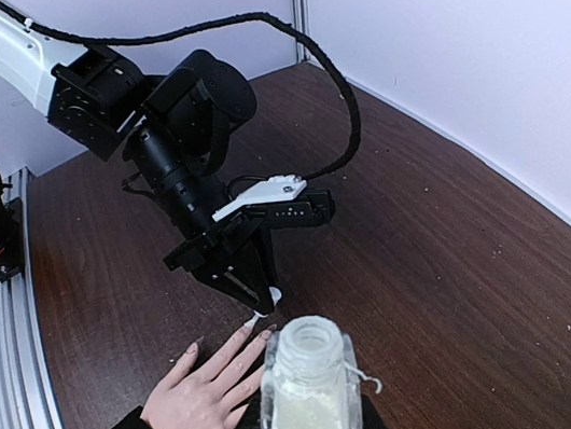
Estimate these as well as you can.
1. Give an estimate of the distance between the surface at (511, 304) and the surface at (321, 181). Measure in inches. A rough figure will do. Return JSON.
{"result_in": 12}
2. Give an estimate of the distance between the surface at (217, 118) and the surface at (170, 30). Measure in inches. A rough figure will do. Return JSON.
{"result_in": 23}
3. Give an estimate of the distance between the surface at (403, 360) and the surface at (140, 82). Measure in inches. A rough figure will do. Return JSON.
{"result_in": 14}
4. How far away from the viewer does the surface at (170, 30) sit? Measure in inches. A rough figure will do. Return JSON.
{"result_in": 27}
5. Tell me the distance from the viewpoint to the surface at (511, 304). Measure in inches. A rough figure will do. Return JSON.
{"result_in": 14}
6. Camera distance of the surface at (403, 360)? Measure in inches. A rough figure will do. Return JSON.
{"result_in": 13}
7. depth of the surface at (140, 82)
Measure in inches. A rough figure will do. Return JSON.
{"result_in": 11}
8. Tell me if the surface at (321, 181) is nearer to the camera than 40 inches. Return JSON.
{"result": true}
